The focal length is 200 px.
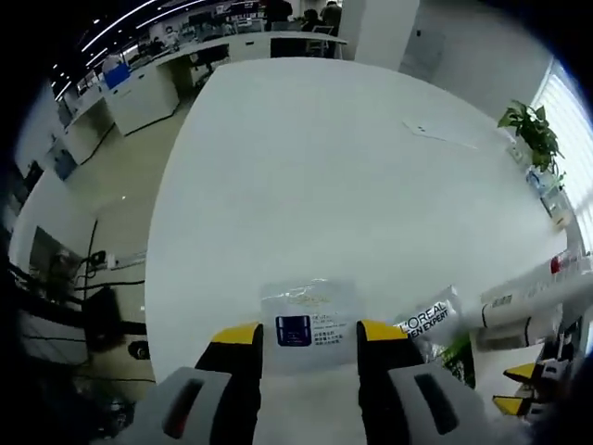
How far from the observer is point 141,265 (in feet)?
2.73

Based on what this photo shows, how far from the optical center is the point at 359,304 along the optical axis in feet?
0.54

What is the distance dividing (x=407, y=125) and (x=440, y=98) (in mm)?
533

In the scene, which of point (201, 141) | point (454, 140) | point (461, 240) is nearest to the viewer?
point (461, 240)

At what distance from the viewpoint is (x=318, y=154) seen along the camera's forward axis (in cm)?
24.4

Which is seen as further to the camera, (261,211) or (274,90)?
(274,90)

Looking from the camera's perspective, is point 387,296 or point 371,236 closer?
point 387,296

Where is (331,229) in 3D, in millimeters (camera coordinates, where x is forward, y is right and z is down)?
(195, 26, -5)

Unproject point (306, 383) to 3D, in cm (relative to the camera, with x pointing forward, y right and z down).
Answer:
(12.9, 0.0, 12.4)

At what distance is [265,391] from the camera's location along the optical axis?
12.2cm

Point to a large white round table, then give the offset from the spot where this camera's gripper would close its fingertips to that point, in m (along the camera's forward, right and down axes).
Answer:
(371, 185), offset (0.103, 0.083, -0.111)

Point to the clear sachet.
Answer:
(309, 313)

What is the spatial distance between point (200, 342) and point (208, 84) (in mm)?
579

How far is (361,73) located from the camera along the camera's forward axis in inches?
18.60

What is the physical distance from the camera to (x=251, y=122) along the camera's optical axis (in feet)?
0.89

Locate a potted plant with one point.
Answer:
(530, 137)

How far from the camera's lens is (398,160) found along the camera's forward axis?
257 mm

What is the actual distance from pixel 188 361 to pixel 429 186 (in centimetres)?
36.0

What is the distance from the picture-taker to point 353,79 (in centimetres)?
42.4

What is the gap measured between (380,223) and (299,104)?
271mm
